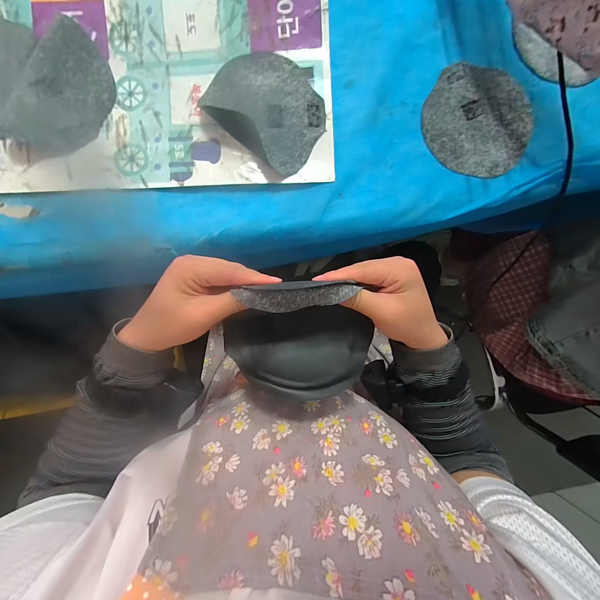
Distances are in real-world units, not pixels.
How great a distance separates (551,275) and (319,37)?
56.3 centimetres

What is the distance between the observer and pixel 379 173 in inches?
13.89

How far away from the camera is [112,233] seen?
33.2 cm

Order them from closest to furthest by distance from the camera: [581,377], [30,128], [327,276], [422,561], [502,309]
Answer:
[422,561], [327,276], [30,128], [581,377], [502,309]

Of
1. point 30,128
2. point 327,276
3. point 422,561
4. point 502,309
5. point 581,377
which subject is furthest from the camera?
point 502,309

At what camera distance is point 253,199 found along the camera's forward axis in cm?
34.0

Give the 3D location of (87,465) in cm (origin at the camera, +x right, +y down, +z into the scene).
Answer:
(-21.0, 16.4, 27.1)

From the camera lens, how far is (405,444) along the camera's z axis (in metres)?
0.256

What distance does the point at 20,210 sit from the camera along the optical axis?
332 mm

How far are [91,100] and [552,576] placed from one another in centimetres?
60.6

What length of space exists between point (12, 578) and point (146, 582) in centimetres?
11.0

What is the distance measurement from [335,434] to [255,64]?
16.67 inches

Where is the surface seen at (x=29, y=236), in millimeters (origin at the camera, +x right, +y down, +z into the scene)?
(-318, -75, 322)

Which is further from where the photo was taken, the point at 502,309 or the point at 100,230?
the point at 502,309

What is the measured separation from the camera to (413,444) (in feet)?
0.857

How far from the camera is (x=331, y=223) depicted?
13.59 inches

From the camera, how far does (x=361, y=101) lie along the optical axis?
35.3cm

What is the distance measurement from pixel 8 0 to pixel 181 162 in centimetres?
28.5

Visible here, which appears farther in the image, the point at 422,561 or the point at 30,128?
the point at 30,128

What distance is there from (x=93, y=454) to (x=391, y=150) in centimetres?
47.9

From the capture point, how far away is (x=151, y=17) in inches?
13.18

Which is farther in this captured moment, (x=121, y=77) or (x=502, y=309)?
(x=502, y=309)

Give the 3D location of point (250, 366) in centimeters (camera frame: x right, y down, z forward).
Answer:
(-4.7, 6.3, 25.9)
